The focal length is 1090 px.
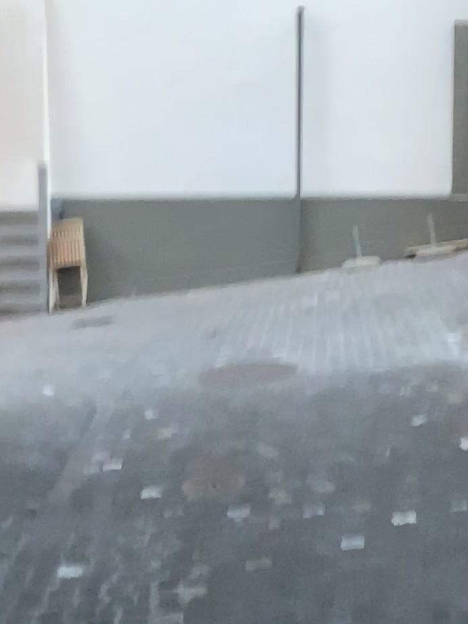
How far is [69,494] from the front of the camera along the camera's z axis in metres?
5.03

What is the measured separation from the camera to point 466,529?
13.9 ft

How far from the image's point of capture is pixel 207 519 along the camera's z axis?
4.62 meters

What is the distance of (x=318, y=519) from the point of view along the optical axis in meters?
4.52

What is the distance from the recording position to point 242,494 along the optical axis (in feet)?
16.1

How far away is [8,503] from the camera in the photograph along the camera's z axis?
491cm
